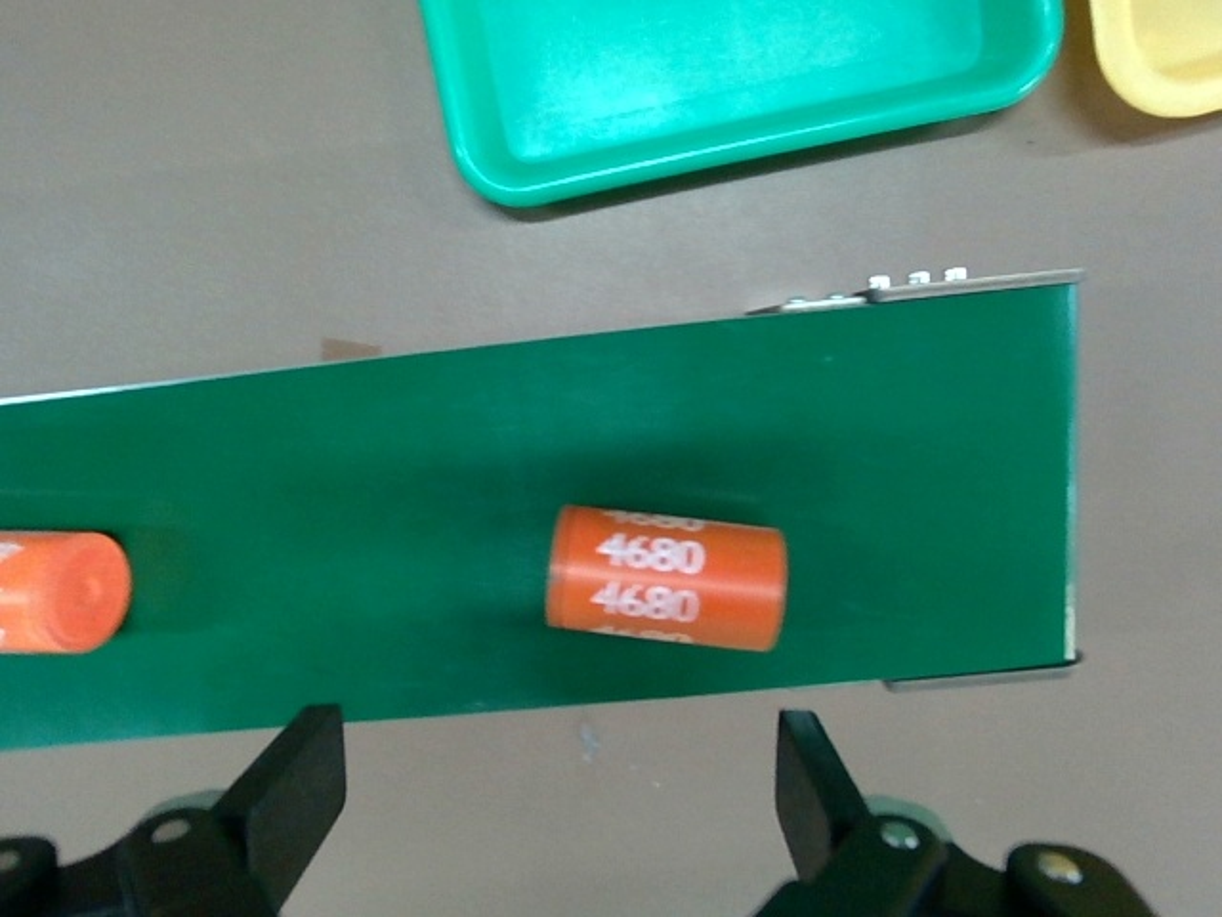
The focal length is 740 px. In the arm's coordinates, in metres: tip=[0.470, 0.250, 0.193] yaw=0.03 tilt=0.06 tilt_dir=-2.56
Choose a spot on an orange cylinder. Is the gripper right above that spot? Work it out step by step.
Orange cylinder: at (669, 579)
Where the gripper would land: (593, 601)
Error right in the image ≈ 0.025 m
Error up in the image ≈ 0.007 m
Image right, in the arm's axes = (cos(yaw), sin(yaw)) = (cos(0.03), sin(0.03)) = (1.000, 0.030)
Image up, in the arm's axes = (-sin(yaw), cos(yaw)) = (-0.030, 1.000)
Move = error right × image right + error up × image up = 0.025 × (1.000, 0.030) + 0.007 × (-0.030, 1.000) = (0.025, 0.008) m
Target = tip + move = (0.470, 0.250) + (0.025, 0.008) = (0.495, 0.258) m
Distance to move = √(0.025² + 0.008²) = 0.026 m
Lined up (within 0.02 m)? 0.026 ≥ 0.02, so no
